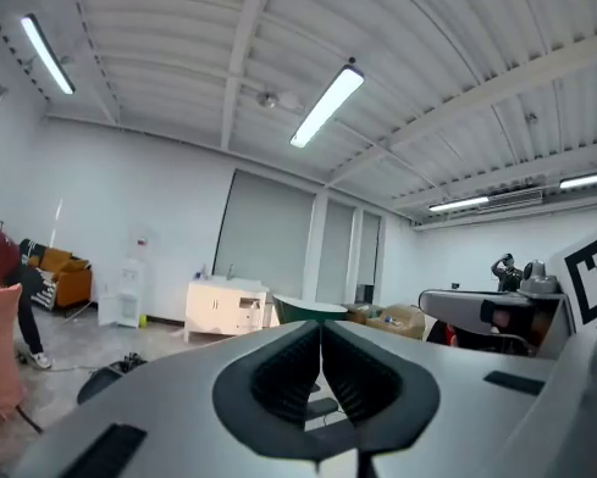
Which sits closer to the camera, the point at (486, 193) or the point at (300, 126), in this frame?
the point at (300, 126)

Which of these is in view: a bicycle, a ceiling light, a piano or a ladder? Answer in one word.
Light

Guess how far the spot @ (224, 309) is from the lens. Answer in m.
~2.22 meters

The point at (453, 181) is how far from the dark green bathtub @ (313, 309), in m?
~3.17 meters

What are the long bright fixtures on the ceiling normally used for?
Lighting the room

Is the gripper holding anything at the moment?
No, there is nothing held between its black jaws.

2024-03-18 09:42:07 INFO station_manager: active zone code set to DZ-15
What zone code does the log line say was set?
DZ-15

